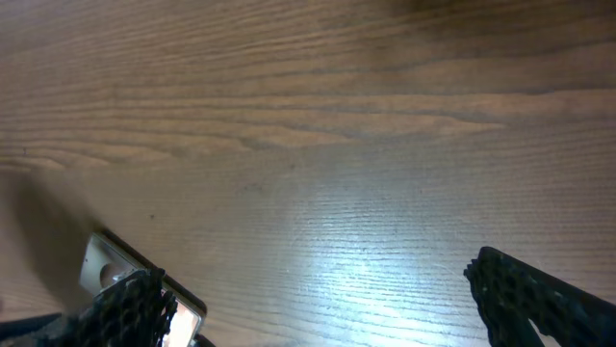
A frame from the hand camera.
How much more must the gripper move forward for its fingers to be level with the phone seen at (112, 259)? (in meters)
0.199
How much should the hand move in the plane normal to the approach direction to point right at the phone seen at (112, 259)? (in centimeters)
left: 21.5 / down: 16.0
